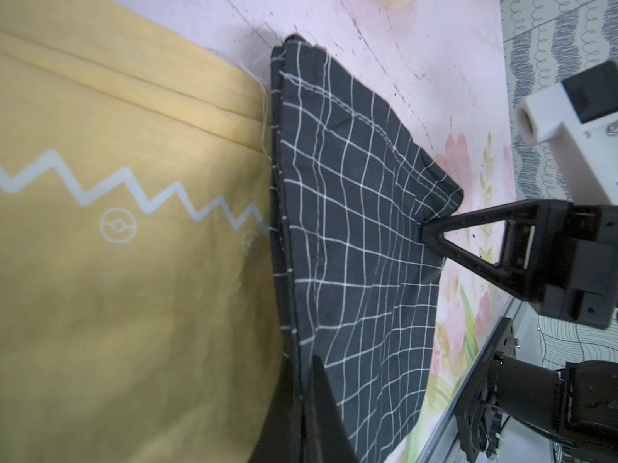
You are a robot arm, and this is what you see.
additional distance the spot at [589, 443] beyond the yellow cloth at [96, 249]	7 inches.
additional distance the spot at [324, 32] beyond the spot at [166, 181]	3 inches.
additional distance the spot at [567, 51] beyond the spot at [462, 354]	4 inches.
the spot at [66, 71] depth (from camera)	3 inches.
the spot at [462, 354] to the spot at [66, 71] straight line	15 inches.
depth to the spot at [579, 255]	6 inches.
